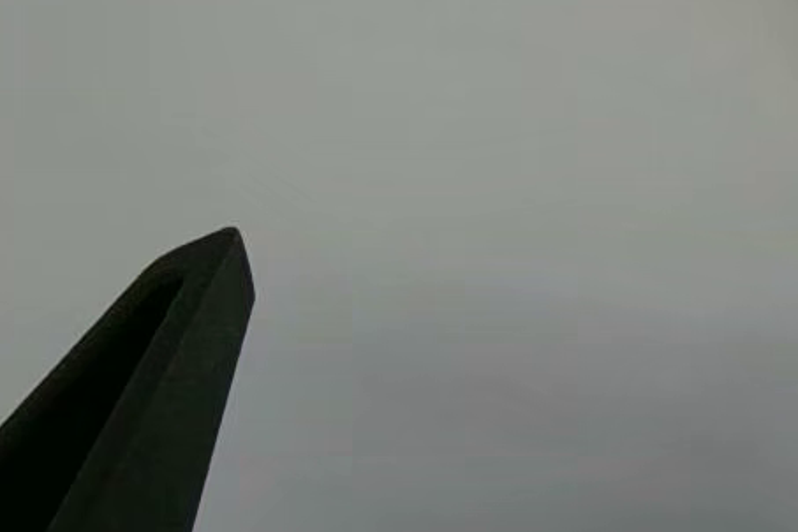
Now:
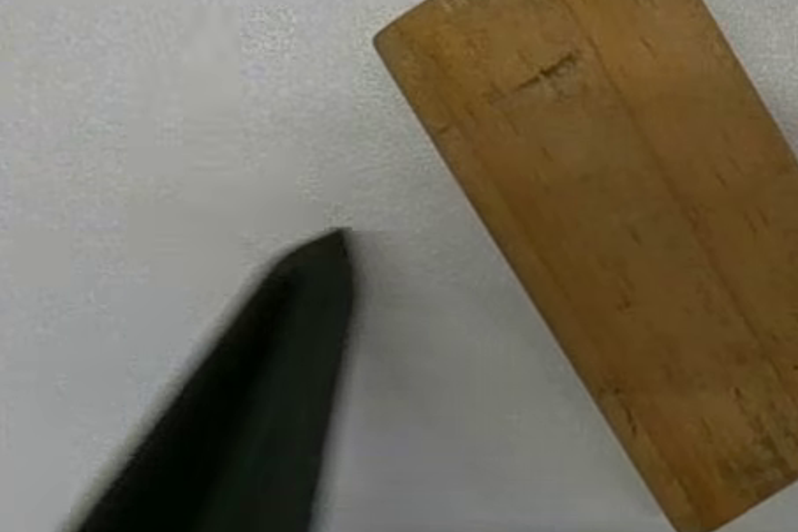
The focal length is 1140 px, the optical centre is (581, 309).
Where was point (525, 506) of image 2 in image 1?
[777, 100]
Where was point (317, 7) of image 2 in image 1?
out of view
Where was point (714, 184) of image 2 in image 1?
out of view
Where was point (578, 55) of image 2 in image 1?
out of view
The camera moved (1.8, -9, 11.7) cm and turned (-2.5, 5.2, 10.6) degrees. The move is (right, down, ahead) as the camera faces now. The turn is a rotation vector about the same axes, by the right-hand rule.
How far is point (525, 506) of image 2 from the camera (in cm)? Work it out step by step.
In image 1: (777, 100)
Lens distortion: small
Corrected for the turn = (777, 100) rotated by (2.5, -5.2, -10.6) degrees = (628, 28)
Parallax in y = 28 - 506 = -478 px
Pixels from centre = 28 - 309 = -281 px
Depth = (focal length * move down - pixels from centre * move ahead) / parallax = (1140 * (-9) - (-281) * 11.7) / (-478) = (-10260 - (-3287.7)) / (-478) = -6972.3 / (-478) = 14.6 cm
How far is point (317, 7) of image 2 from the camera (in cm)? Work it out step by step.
In image 1: out of view, so can't triangulate
Depth by eye ≈ 13.9 cm
